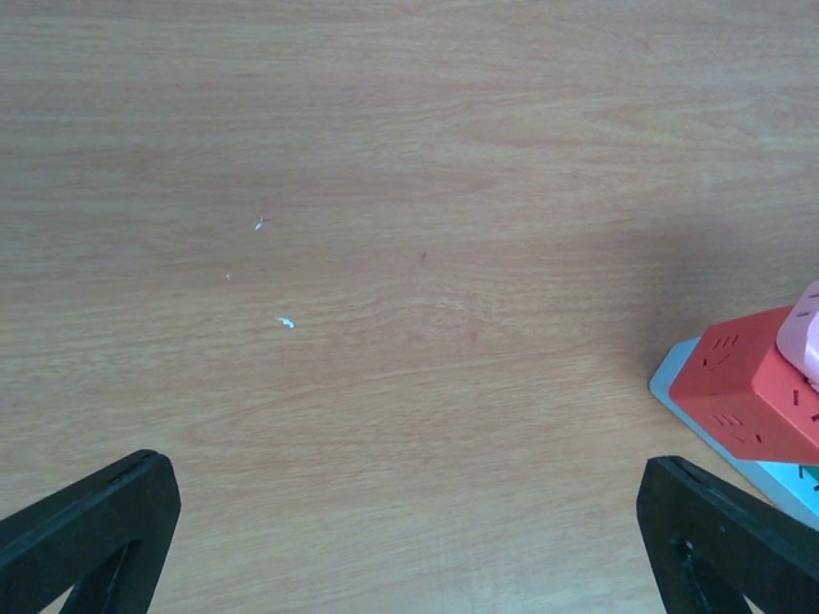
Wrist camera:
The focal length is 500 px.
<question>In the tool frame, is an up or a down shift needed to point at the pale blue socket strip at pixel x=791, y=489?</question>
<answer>down</answer>
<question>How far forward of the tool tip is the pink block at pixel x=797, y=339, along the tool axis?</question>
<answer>13 centimetres</answer>
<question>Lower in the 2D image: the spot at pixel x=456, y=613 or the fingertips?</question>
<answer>the spot at pixel x=456, y=613</answer>
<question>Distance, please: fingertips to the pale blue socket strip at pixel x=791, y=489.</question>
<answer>30 centimetres</answer>
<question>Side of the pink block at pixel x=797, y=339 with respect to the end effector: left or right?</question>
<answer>right</answer>
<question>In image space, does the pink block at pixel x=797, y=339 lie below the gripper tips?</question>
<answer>no</answer>
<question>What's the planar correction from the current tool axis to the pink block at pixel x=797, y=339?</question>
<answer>right by 18 centimetres, then down by 4 centimetres</answer>
